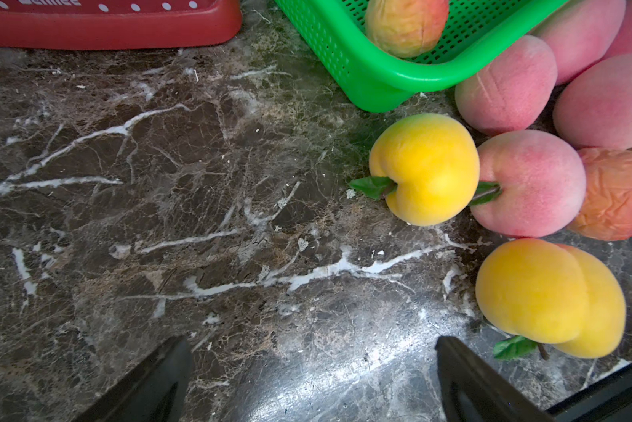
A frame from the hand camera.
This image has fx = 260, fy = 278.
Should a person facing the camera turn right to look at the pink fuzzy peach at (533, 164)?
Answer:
no
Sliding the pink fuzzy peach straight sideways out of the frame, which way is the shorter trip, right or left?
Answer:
right
